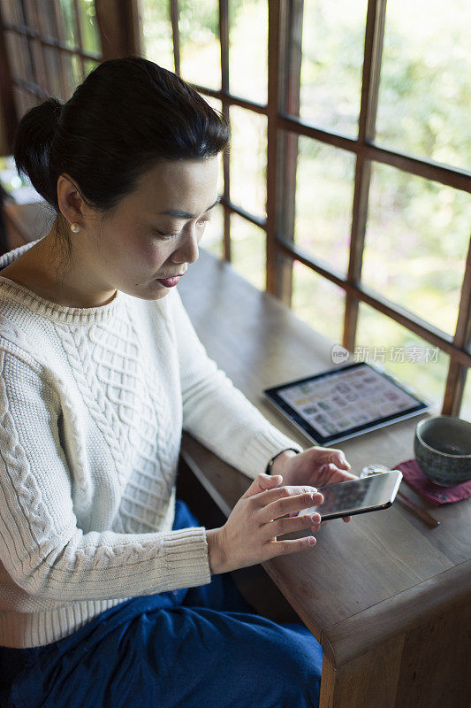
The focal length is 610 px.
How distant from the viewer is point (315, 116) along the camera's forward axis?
146cm

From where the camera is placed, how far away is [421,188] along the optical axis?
51.9 inches

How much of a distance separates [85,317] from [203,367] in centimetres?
33

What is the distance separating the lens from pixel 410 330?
1.30 meters

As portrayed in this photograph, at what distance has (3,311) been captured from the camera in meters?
0.88

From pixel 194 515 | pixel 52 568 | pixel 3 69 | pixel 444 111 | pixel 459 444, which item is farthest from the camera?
pixel 3 69

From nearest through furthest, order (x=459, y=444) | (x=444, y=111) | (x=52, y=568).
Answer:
(x=52, y=568) → (x=459, y=444) → (x=444, y=111)

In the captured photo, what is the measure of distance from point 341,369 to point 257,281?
2.42 feet

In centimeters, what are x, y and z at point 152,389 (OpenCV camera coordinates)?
(-15, 6, 109)

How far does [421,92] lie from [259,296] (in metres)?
0.70

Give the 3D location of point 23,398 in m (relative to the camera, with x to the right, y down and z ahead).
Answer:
(-0.29, 0.06, 0.83)

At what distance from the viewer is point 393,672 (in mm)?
834

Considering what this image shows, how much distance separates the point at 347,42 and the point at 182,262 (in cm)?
75

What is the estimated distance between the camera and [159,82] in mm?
807

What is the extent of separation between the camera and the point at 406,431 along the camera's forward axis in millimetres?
1179

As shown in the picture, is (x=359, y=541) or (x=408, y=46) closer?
(x=359, y=541)

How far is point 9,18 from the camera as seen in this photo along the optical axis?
140 inches

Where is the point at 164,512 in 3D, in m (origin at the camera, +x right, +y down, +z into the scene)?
(-0.13, 0.30, 1.15)

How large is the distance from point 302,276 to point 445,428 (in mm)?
788

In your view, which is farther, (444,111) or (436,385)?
(436,385)

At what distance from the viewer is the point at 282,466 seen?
1.05 m

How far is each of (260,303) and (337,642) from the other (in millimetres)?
1066

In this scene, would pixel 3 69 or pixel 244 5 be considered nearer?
pixel 244 5
